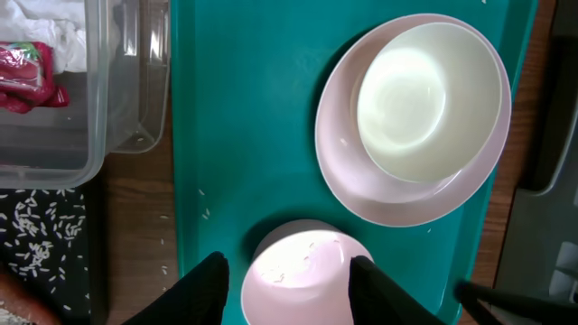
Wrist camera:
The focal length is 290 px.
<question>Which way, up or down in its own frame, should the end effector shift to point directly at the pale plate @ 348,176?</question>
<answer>For pointing at the pale plate @ 348,176, the required vertical shift in the tool frame is down.</answer>
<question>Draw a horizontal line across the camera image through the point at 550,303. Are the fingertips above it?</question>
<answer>Yep.</answer>
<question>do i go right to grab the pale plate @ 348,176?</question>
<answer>Yep</answer>
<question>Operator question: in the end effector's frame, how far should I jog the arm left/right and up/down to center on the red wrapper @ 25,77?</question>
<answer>Go 0.168 m to the left and 0.040 m up.</answer>
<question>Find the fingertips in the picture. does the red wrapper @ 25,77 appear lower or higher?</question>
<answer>The red wrapper @ 25,77 is higher in the picture.</answer>
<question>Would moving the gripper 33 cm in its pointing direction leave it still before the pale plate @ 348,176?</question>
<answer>Nope</answer>
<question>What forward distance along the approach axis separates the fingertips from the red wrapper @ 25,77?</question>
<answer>About 0.119 m, forward only.</answer>
